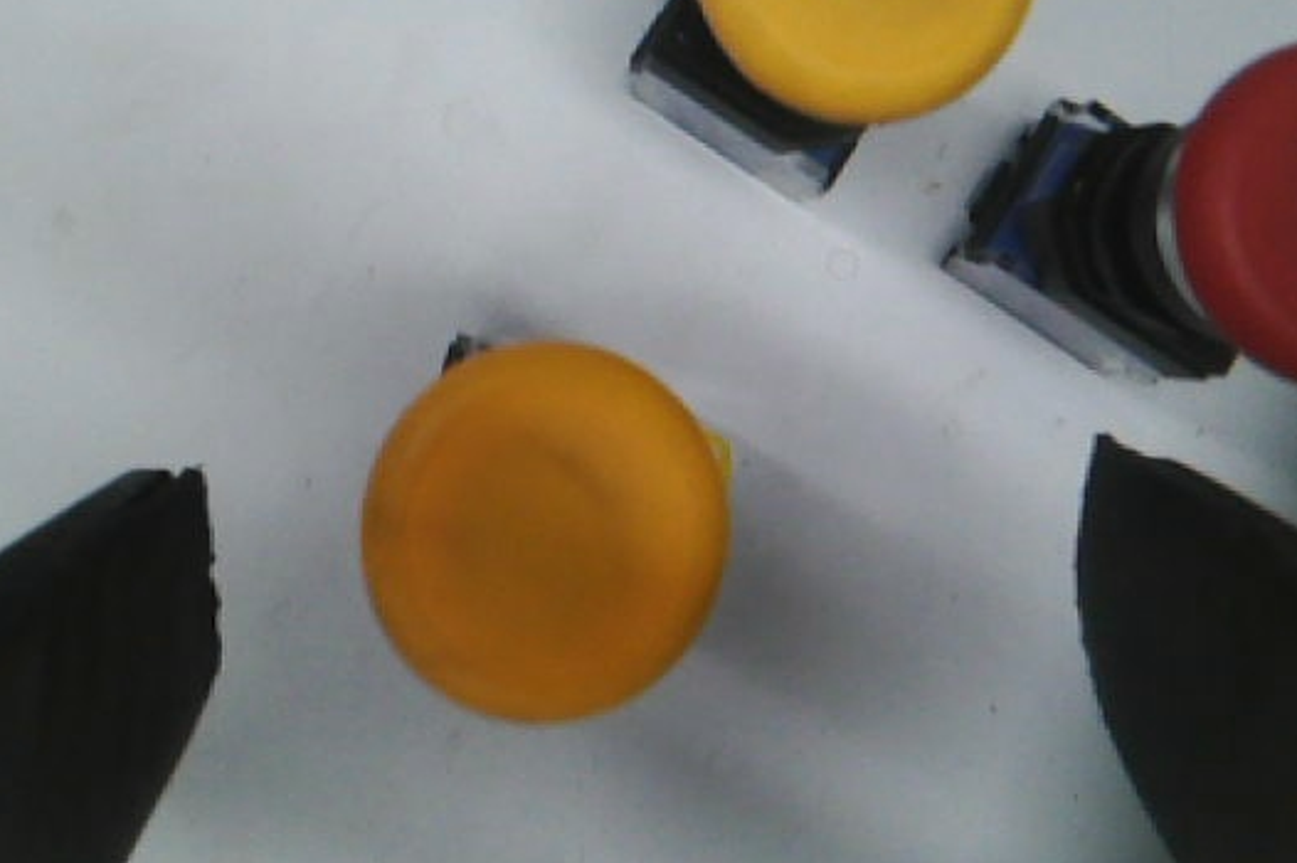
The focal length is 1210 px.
gripper opening for the yellow button at (x=548, y=516) = 3.8 cm
